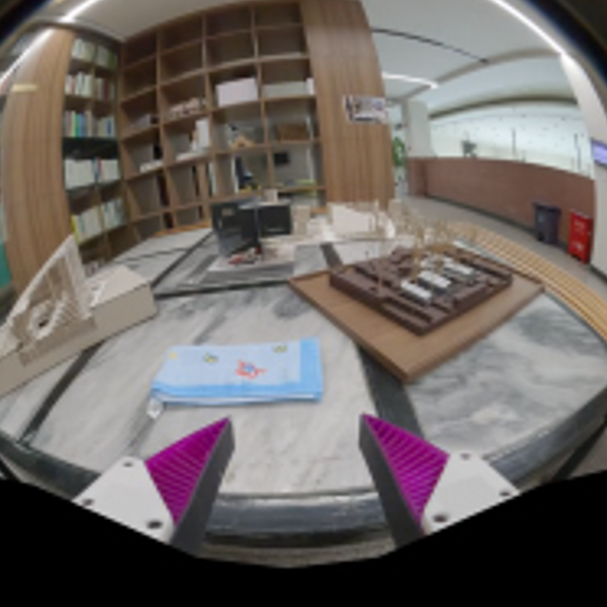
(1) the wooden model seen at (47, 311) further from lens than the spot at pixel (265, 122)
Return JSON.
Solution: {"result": false}
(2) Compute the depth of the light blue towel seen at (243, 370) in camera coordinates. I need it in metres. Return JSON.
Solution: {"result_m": 0.400}
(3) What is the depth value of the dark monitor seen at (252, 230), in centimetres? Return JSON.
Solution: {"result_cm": 82.5}
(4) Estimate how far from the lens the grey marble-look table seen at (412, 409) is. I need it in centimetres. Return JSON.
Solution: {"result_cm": 32.2}
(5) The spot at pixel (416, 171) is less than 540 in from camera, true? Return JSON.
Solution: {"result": true}
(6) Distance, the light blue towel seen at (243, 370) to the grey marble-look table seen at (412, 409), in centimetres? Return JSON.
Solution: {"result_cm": 24.1}
